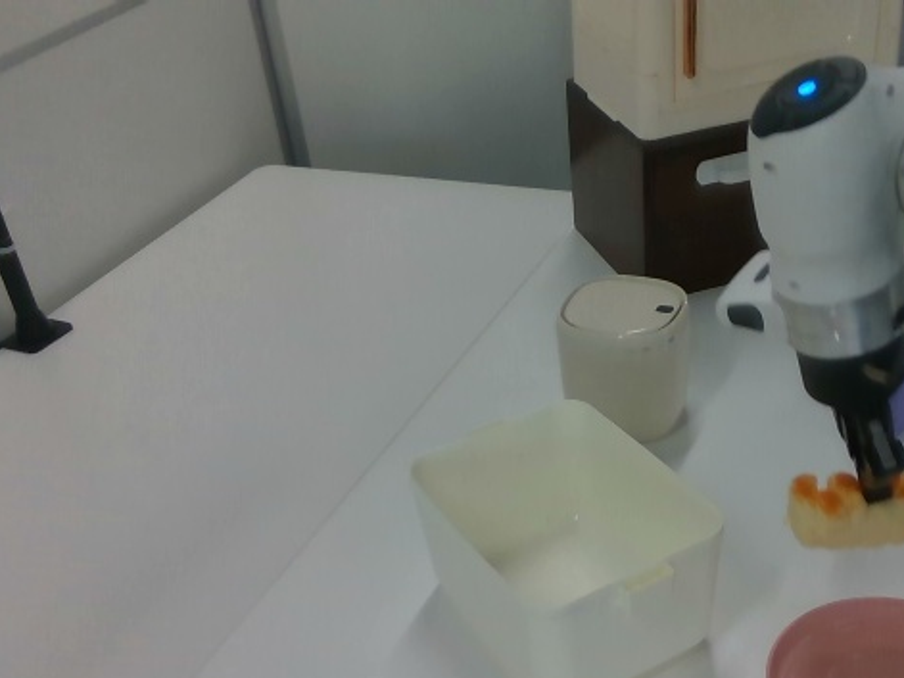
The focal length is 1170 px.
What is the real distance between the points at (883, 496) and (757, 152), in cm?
32.8
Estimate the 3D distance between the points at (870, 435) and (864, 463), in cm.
5.7
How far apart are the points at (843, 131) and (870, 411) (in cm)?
22.1
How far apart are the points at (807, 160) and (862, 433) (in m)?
0.23
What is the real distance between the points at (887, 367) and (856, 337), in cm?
4.8
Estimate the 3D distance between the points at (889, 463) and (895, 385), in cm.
5.6
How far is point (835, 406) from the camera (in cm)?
82.2
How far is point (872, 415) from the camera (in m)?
0.82
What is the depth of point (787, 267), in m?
0.75
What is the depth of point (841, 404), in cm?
81.8
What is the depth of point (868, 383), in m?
0.80
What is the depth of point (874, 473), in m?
0.83
